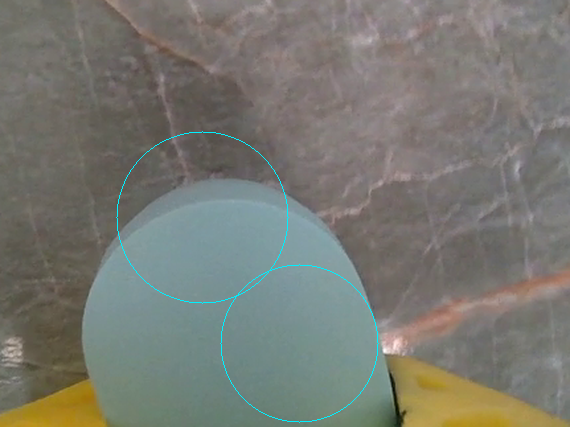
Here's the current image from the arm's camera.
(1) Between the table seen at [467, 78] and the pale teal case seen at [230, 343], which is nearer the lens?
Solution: The pale teal case
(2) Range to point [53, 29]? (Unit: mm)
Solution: 79 millimeters
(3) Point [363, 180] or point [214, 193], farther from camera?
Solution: Point [363, 180]
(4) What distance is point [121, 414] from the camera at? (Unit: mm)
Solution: 69 millimeters
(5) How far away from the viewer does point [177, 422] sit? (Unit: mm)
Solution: 70 millimeters
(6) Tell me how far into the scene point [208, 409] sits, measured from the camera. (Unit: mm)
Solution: 70 millimeters
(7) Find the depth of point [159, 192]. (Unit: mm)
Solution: 89 millimeters
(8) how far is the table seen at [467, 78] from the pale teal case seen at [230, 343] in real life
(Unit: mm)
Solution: 65 millimeters
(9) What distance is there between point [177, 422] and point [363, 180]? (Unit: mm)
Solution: 52 millimeters
